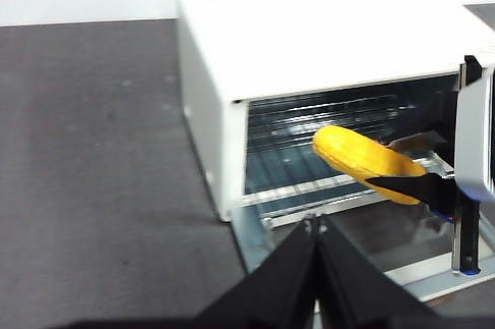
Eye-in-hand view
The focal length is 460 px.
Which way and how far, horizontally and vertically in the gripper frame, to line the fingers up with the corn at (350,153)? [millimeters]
right: 25 mm, then down: 64 mm
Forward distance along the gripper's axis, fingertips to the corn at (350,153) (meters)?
approximately 0.218 m
